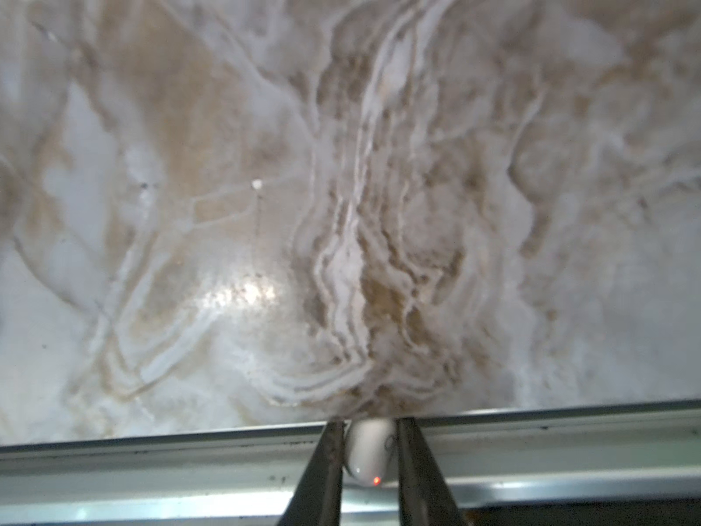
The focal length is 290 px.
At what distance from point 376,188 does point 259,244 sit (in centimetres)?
3.2

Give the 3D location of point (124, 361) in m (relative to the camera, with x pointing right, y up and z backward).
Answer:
(-0.065, -0.027, -0.090)

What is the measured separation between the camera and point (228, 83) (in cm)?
6.5

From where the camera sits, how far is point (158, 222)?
7.6 cm

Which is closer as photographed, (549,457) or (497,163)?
(497,163)

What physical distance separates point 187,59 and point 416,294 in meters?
0.070

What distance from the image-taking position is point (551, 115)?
0.058m

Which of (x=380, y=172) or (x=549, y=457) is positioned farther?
(x=549, y=457)

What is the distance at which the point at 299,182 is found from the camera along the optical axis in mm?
69

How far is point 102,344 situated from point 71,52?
0.069m

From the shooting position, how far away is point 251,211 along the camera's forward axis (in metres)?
0.073

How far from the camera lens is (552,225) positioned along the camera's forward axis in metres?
0.064

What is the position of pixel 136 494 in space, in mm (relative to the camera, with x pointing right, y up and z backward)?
(-74, -76, -110)

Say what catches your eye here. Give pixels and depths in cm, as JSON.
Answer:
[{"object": "metal rail", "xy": [139, 455], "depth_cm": 12.2}]

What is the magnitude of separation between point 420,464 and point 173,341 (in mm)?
72

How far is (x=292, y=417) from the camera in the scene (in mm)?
88

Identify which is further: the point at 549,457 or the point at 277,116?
the point at 549,457

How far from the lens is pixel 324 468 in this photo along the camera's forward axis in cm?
7.2
